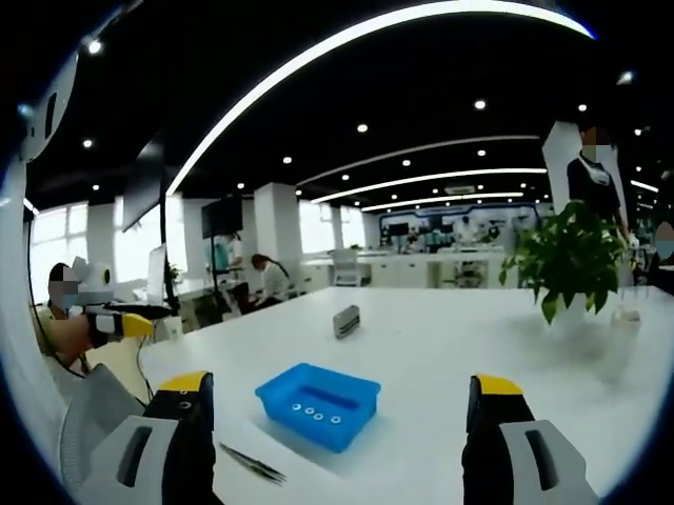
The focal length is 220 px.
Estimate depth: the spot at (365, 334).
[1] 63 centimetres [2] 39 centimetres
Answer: [1]
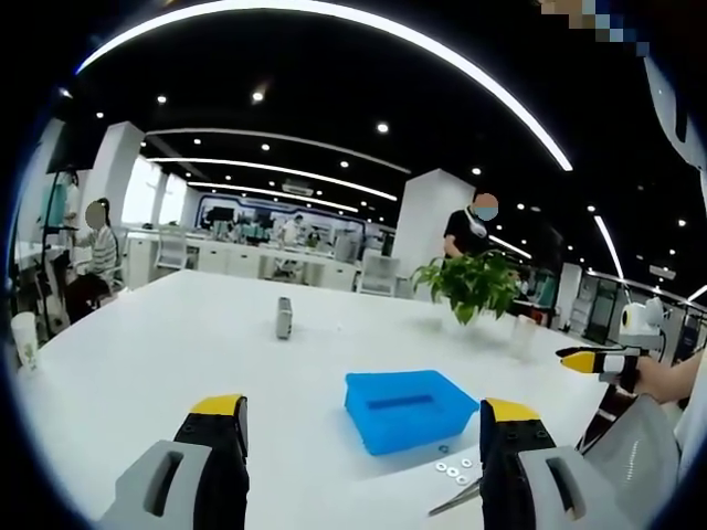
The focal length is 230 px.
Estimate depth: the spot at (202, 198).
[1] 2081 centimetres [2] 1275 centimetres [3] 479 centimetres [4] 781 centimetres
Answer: [3]
